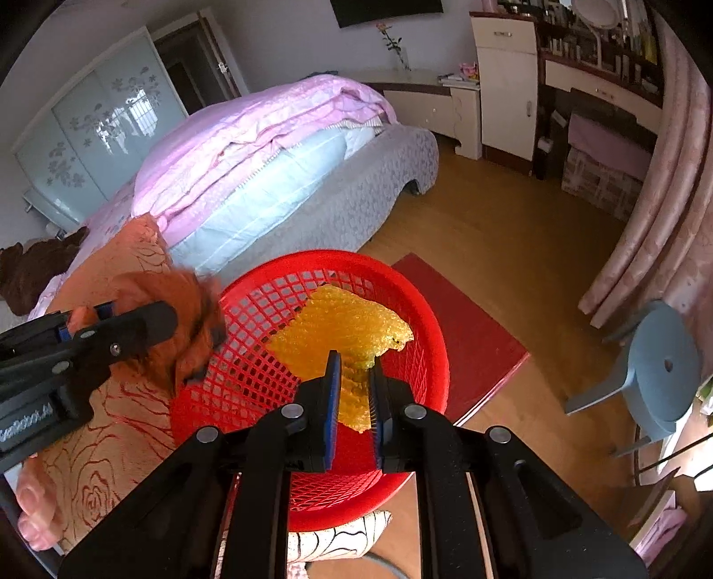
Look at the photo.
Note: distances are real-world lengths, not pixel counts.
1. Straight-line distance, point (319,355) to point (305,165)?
As the crow flies, point (319,355) to point (305,165) is 742 millimeters.
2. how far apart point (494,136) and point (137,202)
From point (494,136) to point (137,202) it is 1433 millimeters.
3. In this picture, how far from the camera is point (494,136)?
The distance from the camera to point (494,136) is 1029 millimeters.
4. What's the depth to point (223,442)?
The distance between the lens and point (223,442) is 62 millimeters.
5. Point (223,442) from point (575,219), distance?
distance from point (223,442) to point (575,219) is roughly 1261 millimeters
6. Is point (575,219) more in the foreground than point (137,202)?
Nope.
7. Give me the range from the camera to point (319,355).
The range from the camera to point (319,355) is 139 millimeters.
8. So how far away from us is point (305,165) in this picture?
Looking through the camera, point (305,165) is about 744 millimeters away.
